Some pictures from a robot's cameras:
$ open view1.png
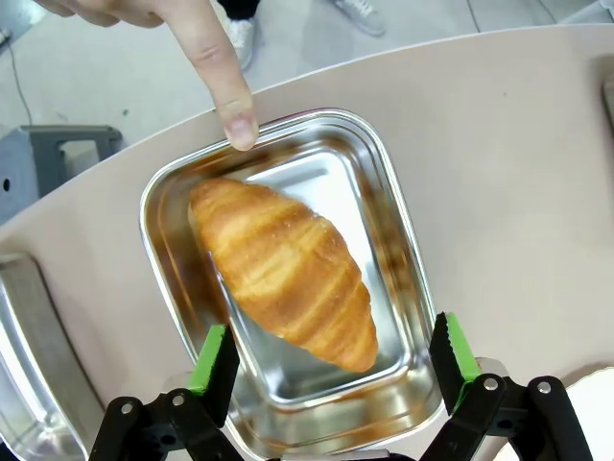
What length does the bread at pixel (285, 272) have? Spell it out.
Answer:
One hundred thirty-six millimetres
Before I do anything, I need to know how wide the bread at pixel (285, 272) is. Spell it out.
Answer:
Sixty-seven millimetres
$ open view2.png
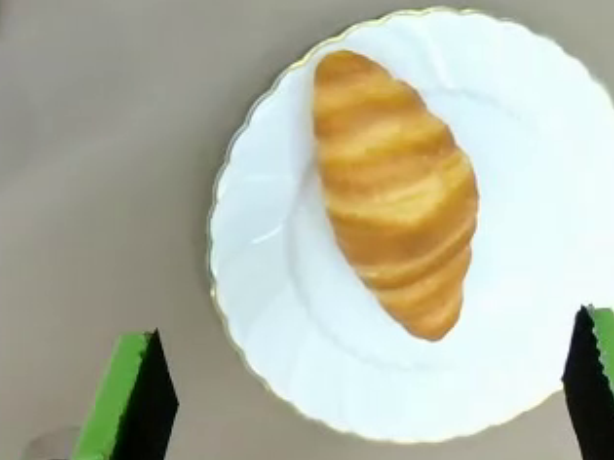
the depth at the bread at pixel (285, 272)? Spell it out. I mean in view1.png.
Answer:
One hundred seventy-five millimetres
